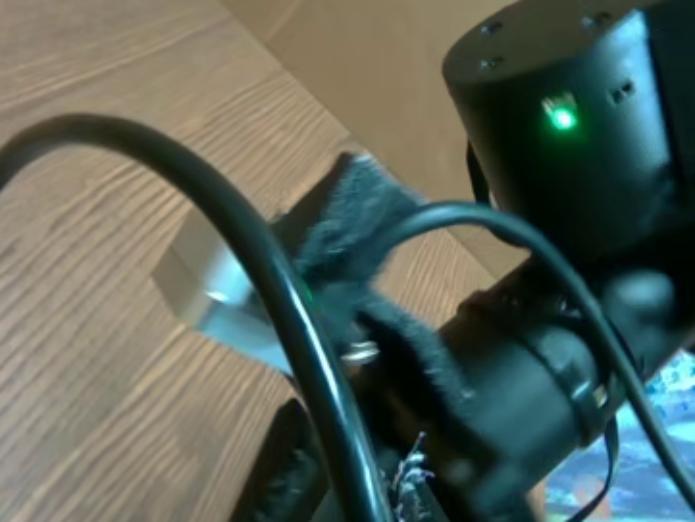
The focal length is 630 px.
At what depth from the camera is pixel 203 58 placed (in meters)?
0.727

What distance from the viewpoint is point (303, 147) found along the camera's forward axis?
0.762 meters

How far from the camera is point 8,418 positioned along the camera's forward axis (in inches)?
14.59

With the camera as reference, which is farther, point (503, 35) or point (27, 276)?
point (27, 276)

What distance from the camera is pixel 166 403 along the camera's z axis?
44.2 centimetres

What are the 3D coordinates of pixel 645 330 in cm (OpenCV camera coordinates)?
(8.9, 2.1, 17.9)

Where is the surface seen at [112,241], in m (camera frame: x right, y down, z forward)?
(-0.180, -0.014, 0.495)

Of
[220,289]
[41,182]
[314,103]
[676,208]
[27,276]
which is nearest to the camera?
[220,289]

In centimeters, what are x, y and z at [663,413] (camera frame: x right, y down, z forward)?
(50.7, 24.4, 96.0)

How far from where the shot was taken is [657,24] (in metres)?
0.146

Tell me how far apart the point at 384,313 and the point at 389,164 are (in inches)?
28.97

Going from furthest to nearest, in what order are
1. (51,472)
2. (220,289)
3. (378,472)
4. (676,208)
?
(51,472) → (676,208) → (220,289) → (378,472)

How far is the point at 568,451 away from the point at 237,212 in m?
0.134

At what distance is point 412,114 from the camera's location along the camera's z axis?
824 millimetres

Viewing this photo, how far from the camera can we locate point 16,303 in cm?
41.5

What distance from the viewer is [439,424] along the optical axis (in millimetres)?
161

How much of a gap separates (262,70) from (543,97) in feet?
2.292

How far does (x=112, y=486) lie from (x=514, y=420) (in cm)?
30.3

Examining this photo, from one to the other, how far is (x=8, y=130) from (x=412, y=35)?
47.3cm

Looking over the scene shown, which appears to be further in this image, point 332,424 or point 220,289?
point 220,289

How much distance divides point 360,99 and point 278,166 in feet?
0.648

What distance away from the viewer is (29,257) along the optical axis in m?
0.441

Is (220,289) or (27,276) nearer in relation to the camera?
(220,289)
